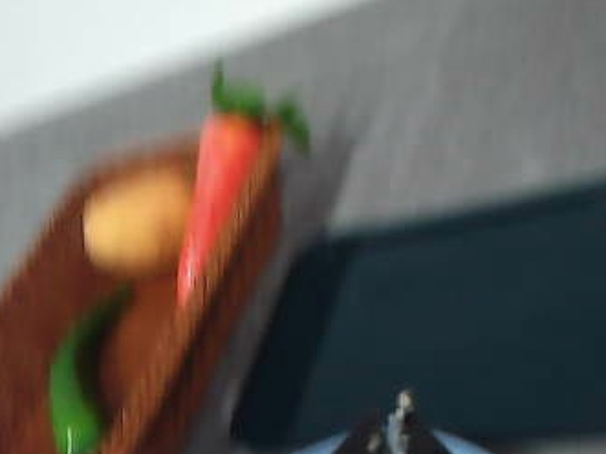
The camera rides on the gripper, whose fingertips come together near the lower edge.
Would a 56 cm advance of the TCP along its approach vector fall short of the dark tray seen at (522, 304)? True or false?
false

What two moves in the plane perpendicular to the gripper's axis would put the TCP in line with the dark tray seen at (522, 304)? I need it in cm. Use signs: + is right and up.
(+6.7, -9.0)

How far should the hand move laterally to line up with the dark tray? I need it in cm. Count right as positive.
+6.7

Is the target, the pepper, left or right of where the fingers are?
left

